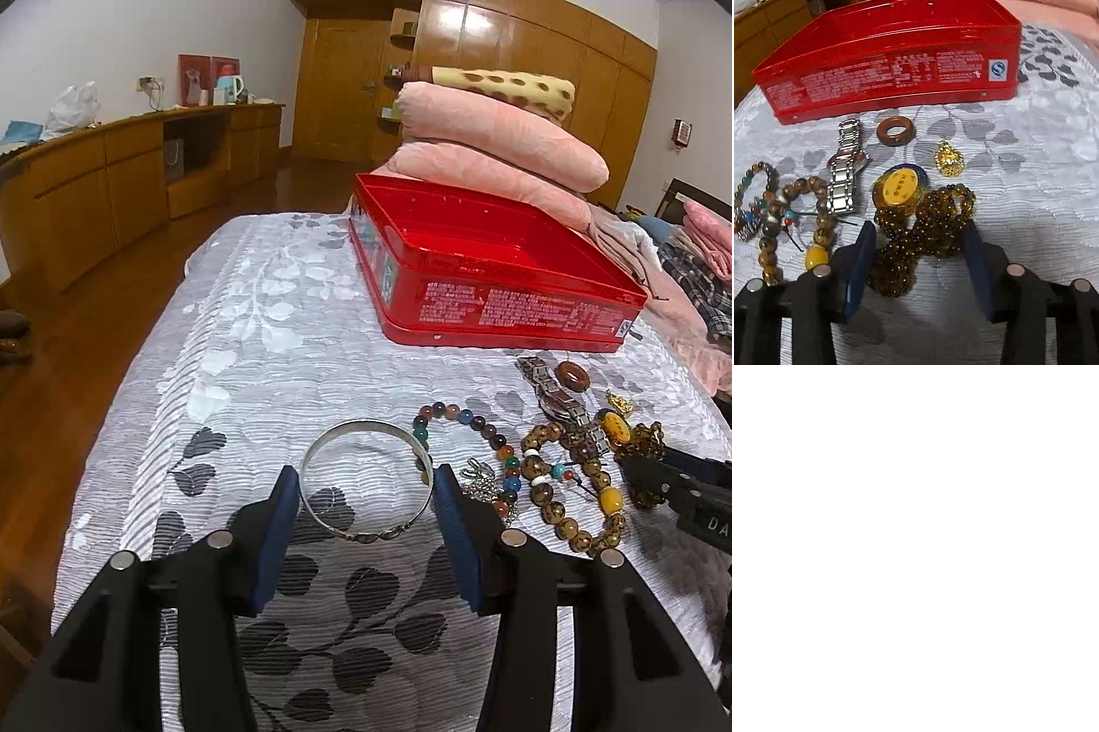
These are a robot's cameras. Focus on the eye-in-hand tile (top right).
depth of the steel watch at (844,168): 149 millimeters.
depth of the gold charm at (949,160): 151 millimeters.
depth of the spot at (942,65): 161 millimeters.
depth of the spot at (928,110): 189 millimeters.
depth of the spot at (1080,88): 182 millimeters.
